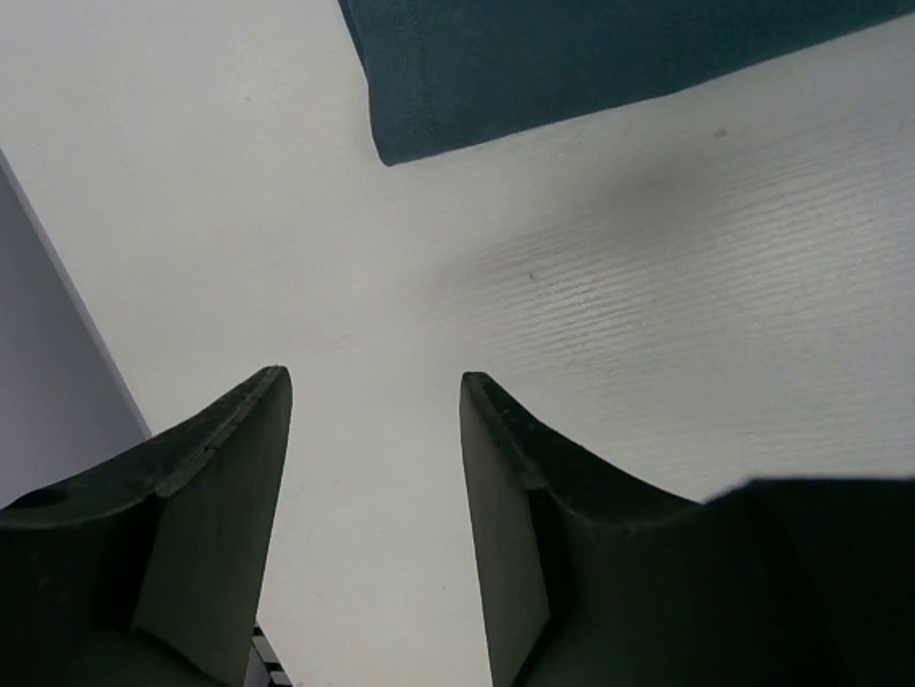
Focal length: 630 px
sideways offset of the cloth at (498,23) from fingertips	1.4 inches to the right
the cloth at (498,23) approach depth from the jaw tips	4.3 inches
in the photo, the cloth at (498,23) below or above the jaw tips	above
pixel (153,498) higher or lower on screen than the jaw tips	lower
